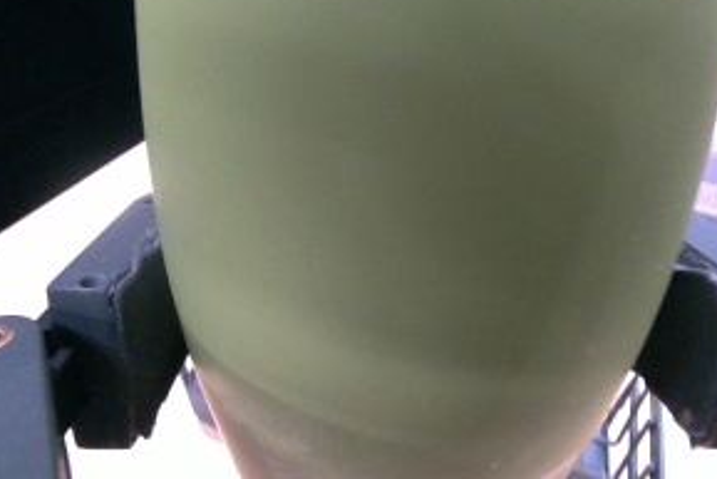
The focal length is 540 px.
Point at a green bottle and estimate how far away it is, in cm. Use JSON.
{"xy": [447, 132], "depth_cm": 4.6}
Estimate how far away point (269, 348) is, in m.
0.062
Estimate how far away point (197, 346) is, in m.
0.072
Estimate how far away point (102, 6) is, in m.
1.192
